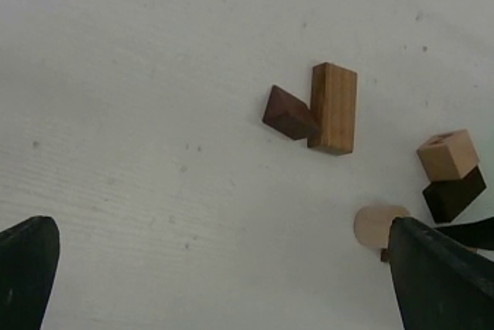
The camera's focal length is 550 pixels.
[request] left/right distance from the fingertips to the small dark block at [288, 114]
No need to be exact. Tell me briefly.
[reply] It comes to 3cm to the right.
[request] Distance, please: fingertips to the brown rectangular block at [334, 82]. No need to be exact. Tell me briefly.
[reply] It measures 25cm.
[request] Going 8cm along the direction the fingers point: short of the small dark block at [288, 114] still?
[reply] yes
